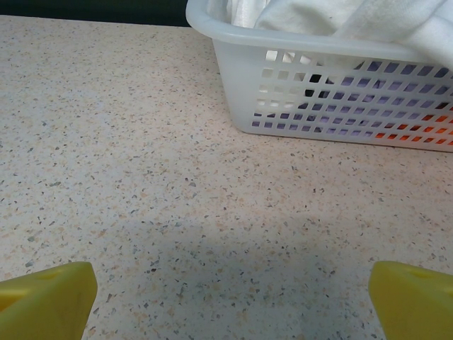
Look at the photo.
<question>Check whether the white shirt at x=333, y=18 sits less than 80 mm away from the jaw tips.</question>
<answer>No</answer>
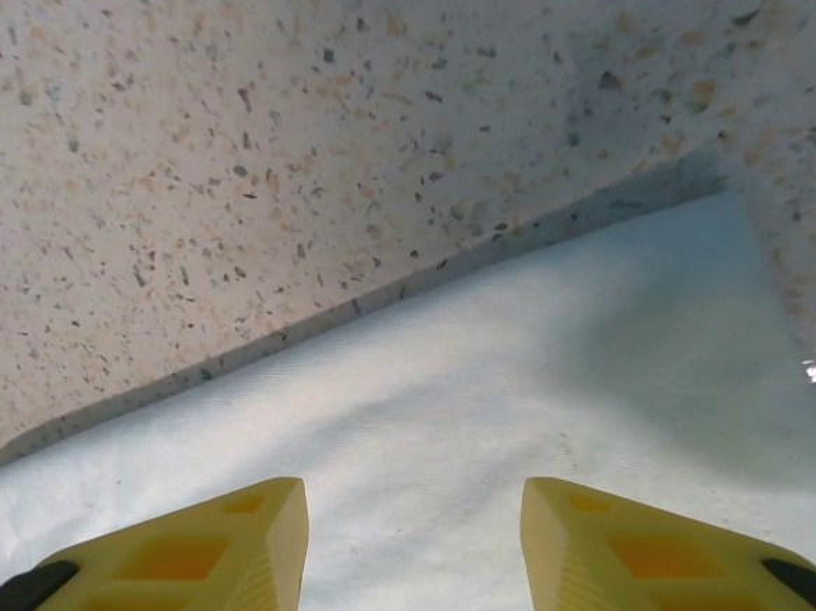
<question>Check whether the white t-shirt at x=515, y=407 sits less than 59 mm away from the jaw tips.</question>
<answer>Yes</answer>
